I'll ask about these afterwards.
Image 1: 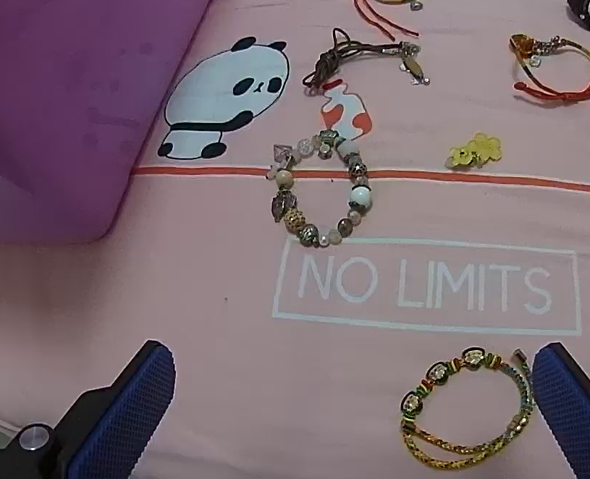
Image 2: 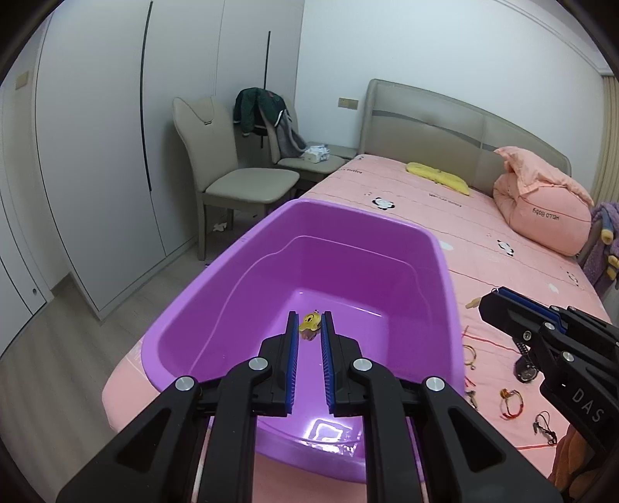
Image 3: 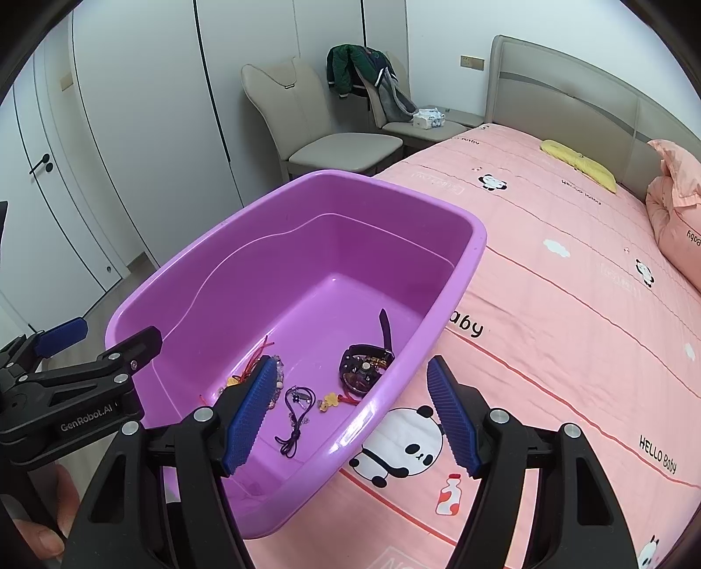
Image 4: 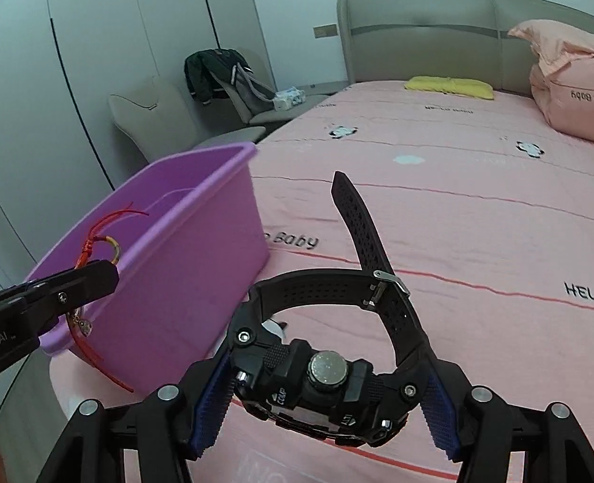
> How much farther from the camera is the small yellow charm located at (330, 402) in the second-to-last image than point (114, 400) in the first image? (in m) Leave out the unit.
0.235
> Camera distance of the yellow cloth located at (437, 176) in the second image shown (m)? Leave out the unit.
1.358
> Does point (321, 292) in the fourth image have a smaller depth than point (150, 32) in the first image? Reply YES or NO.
YES
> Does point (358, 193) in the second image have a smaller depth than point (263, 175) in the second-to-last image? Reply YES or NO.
YES
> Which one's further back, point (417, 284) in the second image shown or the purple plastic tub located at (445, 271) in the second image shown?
point (417, 284) in the second image shown
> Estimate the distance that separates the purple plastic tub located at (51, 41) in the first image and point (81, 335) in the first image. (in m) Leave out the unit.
0.166
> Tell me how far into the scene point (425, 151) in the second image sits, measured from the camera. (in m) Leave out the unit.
1.464
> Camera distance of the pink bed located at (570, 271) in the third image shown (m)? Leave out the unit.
0.451
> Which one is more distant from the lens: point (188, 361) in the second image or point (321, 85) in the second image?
point (321, 85) in the second image
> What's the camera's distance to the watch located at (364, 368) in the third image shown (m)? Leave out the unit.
0.294
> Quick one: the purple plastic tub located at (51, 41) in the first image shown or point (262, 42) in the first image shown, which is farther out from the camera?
point (262, 42) in the first image shown
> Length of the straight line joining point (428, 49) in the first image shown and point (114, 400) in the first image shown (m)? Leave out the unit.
0.288
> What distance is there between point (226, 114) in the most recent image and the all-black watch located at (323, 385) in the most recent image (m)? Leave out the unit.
1.925
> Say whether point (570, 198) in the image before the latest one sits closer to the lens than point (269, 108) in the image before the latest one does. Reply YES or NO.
YES
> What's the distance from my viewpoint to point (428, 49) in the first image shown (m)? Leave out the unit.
0.280
